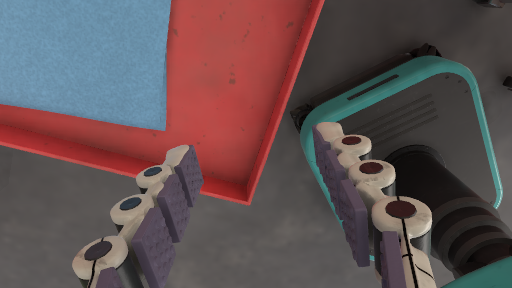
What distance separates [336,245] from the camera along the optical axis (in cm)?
132.8

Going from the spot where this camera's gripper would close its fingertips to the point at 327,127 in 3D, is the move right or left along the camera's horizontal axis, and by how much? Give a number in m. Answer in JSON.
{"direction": "right", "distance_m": 0.033}

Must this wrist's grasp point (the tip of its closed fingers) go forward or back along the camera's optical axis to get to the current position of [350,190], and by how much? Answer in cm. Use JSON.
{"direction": "back", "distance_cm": 4.7}

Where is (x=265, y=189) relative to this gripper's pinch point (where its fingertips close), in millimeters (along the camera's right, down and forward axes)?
(35, 156, 1059)

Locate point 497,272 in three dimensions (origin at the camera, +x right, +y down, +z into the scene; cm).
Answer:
(36.9, 19.6, 50.0)

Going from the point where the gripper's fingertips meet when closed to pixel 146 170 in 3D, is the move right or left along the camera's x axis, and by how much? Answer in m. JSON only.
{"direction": "left", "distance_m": 0.047}

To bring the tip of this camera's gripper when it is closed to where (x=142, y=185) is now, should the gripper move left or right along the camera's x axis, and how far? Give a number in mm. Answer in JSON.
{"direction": "left", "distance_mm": 46}

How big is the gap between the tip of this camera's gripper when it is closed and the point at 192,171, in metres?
0.03

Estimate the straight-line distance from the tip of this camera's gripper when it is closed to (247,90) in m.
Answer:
0.17

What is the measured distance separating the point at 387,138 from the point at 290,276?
79.9 centimetres

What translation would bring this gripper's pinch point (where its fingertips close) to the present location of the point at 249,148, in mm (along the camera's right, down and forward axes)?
(-6, -8, 185)

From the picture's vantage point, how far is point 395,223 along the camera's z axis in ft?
0.27

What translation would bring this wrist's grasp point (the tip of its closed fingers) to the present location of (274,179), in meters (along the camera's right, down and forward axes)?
(0.068, 0.117, 1.043)

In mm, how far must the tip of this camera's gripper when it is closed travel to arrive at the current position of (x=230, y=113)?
176

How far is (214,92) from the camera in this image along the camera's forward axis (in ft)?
1.02

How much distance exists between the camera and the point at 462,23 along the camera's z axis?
99.2 cm

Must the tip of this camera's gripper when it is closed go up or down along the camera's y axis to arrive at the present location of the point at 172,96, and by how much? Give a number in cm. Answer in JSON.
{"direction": "up", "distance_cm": 5.7}

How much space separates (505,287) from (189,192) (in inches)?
21.54

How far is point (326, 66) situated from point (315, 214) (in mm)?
565

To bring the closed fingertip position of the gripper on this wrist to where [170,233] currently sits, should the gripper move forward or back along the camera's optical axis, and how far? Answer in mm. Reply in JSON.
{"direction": "back", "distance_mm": 22}
